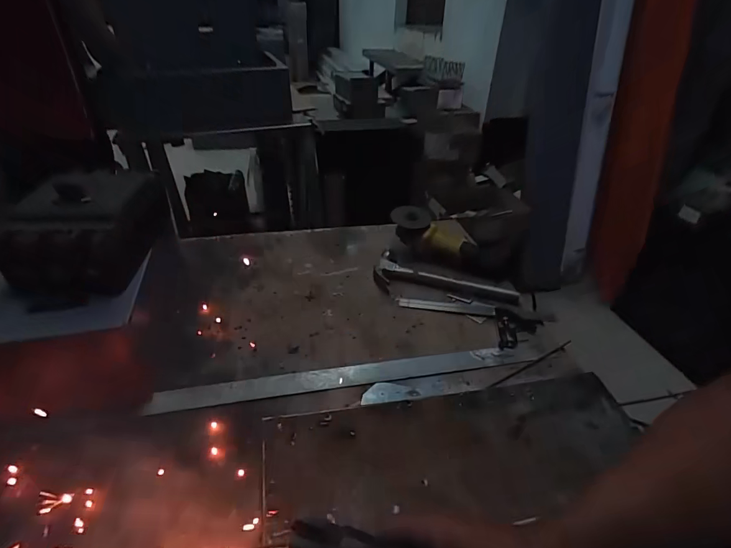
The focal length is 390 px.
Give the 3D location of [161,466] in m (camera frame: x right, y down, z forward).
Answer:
(-0.271, 0.256, 0.515)

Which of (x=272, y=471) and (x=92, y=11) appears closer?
(x=272, y=471)

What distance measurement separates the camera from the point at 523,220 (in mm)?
1744

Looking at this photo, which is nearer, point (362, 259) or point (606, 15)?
point (362, 259)

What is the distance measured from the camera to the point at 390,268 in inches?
33.71

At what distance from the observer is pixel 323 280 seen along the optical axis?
0.857 meters

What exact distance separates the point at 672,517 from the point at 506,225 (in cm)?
151.4

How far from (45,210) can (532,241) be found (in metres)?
1.766

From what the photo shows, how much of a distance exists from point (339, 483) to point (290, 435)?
89mm

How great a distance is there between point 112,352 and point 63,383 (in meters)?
0.082

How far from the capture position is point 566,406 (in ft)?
1.935

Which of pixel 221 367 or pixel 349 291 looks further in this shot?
pixel 349 291

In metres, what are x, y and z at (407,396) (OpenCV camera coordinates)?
(0.067, 0.195, 0.619)

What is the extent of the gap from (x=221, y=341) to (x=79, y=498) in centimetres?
28.2

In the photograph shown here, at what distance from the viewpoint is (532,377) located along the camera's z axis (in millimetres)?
642

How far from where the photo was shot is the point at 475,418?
0.566 m

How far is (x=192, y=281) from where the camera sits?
2.708ft

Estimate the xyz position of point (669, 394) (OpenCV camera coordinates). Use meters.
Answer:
(1.167, 0.464, 1.484)

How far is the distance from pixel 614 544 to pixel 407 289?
560 mm

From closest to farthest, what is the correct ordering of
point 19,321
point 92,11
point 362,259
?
point 19,321
point 362,259
point 92,11

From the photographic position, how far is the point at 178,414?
579 mm

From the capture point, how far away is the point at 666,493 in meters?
0.311

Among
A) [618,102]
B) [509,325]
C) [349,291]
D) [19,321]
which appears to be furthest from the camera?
[618,102]
